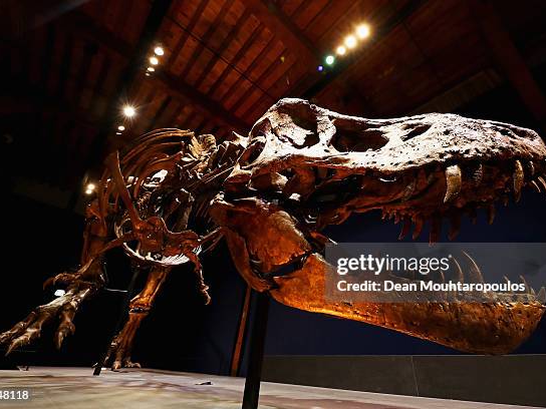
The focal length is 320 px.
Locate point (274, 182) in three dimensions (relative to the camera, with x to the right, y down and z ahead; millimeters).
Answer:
(8, -121, 1798)

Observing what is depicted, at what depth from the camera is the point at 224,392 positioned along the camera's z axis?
2613mm

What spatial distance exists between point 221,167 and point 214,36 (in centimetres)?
239

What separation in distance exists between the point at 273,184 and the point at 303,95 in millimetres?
3286

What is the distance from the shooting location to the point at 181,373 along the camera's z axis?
6310 millimetres

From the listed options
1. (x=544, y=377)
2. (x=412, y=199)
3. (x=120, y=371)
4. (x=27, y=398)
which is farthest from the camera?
(x=120, y=371)

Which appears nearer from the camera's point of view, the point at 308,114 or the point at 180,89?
the point at 308,114

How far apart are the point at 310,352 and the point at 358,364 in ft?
3.05

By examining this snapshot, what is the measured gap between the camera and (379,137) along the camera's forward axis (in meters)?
1.66

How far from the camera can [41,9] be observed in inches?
161

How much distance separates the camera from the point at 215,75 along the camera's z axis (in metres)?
4.82

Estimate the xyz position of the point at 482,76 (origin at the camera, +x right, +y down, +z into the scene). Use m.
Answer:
(2.70, -1.65, 4.15)

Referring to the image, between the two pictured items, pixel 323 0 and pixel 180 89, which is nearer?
pixel 323 0

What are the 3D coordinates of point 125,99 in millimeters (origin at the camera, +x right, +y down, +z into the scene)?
(-2399, -1710, 5188)

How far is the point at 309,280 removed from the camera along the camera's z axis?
4.77ft

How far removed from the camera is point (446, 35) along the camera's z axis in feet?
12.4

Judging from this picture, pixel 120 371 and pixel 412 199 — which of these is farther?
pixel 120 371

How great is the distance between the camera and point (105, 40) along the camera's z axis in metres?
4.38

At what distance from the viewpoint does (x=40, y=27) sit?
14.3 ft

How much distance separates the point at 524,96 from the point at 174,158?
3.93 meters

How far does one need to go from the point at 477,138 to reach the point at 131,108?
5.51m

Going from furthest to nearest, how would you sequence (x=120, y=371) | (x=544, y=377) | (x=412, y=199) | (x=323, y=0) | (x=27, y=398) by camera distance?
(x=120, y=371)
(x=323, y=0)
(x=544, y=377)
(x=27, y=398)
(x=412, y=199)

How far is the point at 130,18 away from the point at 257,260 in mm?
4025
